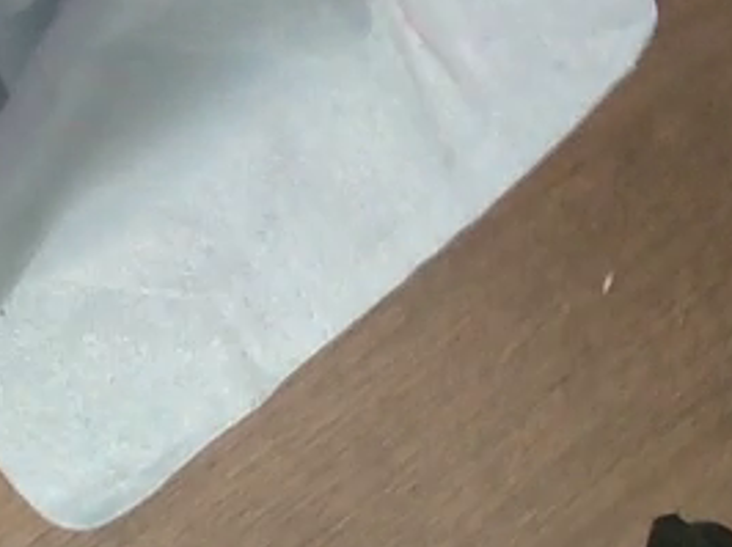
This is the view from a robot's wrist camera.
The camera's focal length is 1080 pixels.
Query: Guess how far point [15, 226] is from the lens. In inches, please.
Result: About 5.3 inches from the camera.
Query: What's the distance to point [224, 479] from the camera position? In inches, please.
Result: Close to 7.2 inches.
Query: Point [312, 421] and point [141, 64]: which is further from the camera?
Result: The more distant is point [312, 421].
